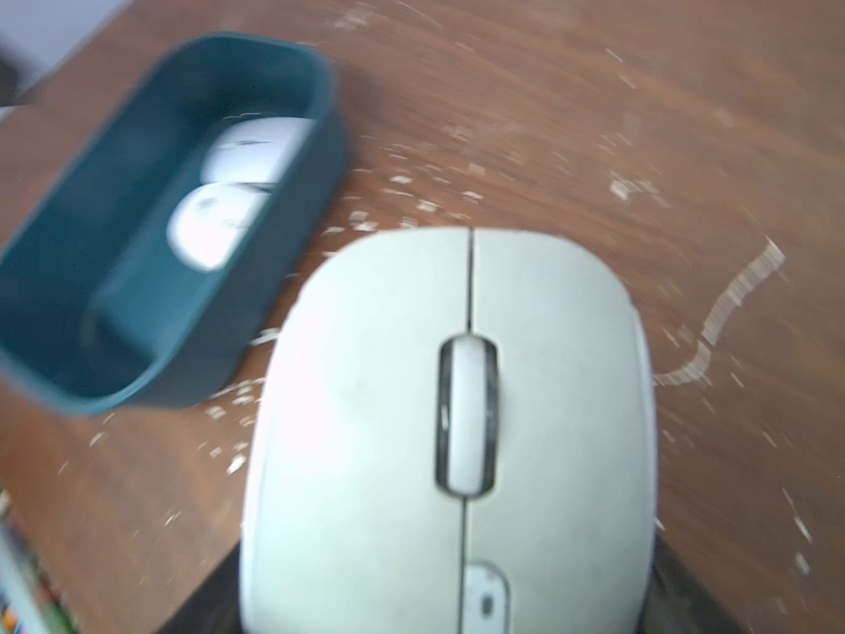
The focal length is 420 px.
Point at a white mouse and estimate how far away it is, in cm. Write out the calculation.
Location: (450, 497)
Opposite edges: (252, 448), (654, 448)
Size in pixels = 654 - 252 = 402 px
Actual size: about 5.4 cm
Depth = focal length * actual size / size in pixels = 420 * 5.4 / 402 = 5.6 cm
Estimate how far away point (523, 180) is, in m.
0.287
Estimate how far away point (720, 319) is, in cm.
22.9
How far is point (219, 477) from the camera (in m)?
0.248
